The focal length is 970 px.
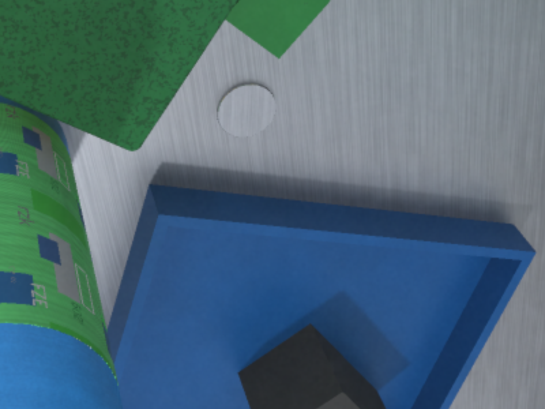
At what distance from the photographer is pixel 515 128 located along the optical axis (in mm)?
433

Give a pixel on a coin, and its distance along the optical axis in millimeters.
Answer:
[245, 109], 386 millimeters

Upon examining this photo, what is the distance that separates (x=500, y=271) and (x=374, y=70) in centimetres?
12.8

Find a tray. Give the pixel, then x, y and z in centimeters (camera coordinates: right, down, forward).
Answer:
(274, 296), at (0.1, 4.2, 44.7)

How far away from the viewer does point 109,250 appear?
40.9cm

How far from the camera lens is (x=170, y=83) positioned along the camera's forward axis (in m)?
0.33

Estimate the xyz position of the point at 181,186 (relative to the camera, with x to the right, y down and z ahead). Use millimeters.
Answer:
(-38, -8, 401)

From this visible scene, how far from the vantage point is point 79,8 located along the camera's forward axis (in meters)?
0.31

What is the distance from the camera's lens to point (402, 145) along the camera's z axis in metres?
0.42

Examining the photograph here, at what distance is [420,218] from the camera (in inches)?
17.43

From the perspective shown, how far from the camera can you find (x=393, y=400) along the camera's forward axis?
1.684ft

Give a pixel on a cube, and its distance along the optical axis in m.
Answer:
(278, 3), 0.335 m

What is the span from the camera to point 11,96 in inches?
12.58

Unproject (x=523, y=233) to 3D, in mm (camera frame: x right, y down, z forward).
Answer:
(119, 14, 473)
